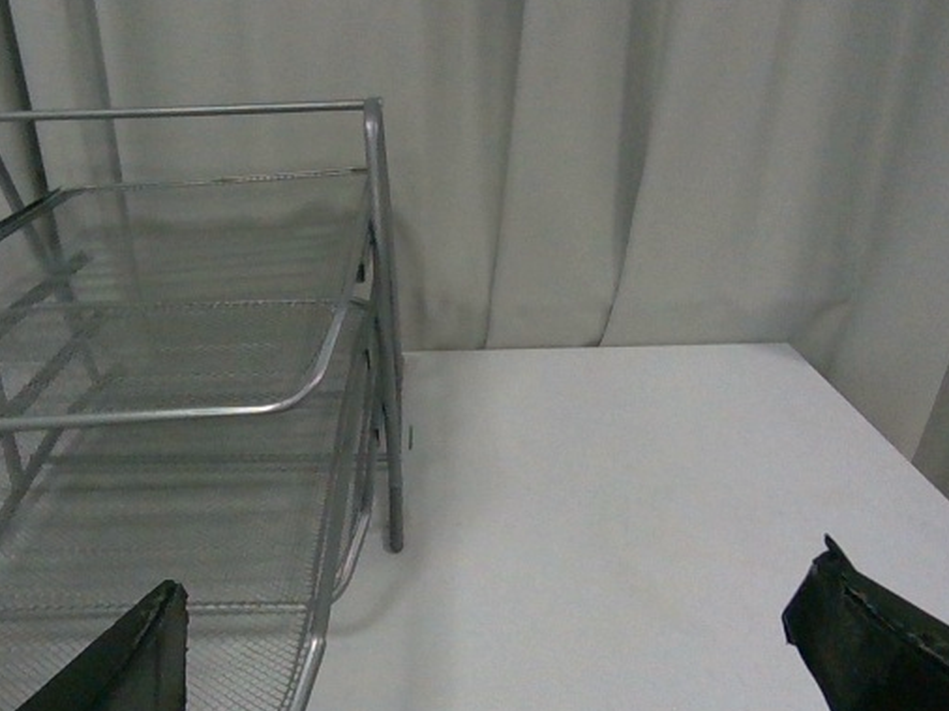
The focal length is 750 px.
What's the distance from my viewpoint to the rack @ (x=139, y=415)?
Around 33 centimeters.

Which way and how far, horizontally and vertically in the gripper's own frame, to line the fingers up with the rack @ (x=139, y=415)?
The alignment correction needed for the rack @ (x=139, y=415) in the gripper's own frame is 13 centimeters left and 10 centimeters down.

